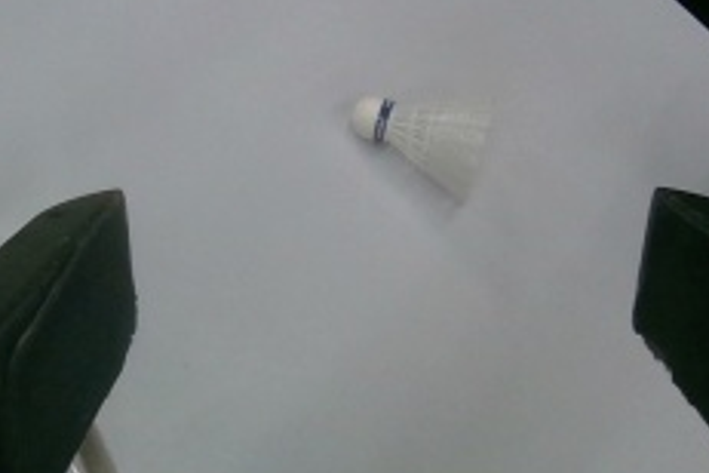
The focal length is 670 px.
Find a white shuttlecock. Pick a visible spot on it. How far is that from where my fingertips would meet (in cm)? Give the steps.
Where the fingertips would meet: pixel (377, 231), depth ≈ 11.4 cm
White shuttlecock: pixel (434, 133), depth ≈ 37.3 cm
Ahead = object depth − fingertip depth = 37.3 − 11.4 = 25.9 cm
Right of the fingertips ≈ 5.4 cm
Down from the fingertips ≈ -3.8 cm
Total distance = √(ahead² + right² + down²) = √(25.9² + 5.4² + (-3.8)²) = 26.7 cm
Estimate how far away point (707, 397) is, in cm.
8.2
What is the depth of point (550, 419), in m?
0.359
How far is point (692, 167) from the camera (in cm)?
46.9
